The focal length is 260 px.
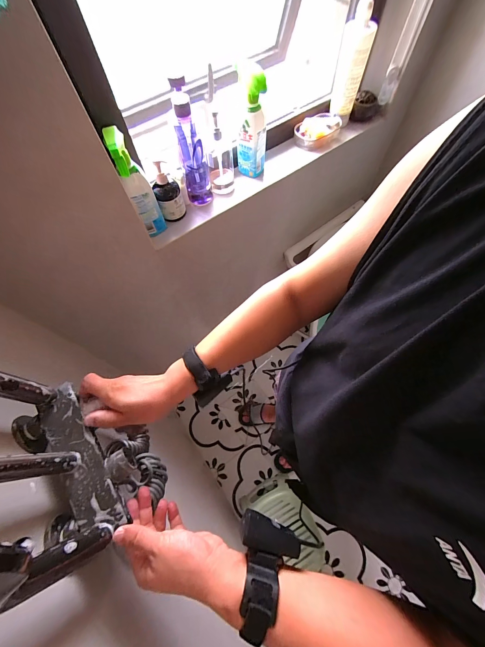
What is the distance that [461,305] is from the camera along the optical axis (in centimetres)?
16.6

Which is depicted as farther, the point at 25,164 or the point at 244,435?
the point at 244,435

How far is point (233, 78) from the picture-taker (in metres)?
0.86

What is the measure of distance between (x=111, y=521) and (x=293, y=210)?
92.9 cm

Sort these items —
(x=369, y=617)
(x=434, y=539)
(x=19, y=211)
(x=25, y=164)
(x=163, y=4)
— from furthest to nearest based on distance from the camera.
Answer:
(x=163, y=4) > (x=19, y=211) > (x=25, y=164) > (x=369, y=617) > (x=434, y=539)

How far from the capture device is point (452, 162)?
0.19 m

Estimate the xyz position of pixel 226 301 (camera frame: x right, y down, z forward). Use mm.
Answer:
(-68, -95, 1133)

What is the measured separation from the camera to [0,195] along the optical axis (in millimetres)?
418

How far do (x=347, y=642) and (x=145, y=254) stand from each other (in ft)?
2.41

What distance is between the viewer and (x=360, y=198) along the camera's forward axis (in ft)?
3.50

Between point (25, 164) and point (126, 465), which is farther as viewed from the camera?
point (25, 164)

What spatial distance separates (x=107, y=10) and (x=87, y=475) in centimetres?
108.7

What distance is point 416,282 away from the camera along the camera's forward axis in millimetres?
204

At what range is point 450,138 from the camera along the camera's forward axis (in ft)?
0.62

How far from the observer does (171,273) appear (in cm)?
79.0

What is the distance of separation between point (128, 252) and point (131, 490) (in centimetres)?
51.1

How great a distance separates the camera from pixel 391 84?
756mm

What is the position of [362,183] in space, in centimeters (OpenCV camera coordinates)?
(46.0, -53.9, 100.0)

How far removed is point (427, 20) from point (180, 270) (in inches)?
35.10

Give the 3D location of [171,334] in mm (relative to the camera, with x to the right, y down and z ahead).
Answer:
(-273, 43, 994)

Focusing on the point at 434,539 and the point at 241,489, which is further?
the point at 241,489

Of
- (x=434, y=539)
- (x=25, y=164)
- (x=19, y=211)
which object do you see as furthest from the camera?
(x=19, y=211)

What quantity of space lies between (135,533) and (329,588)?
0.22 meters
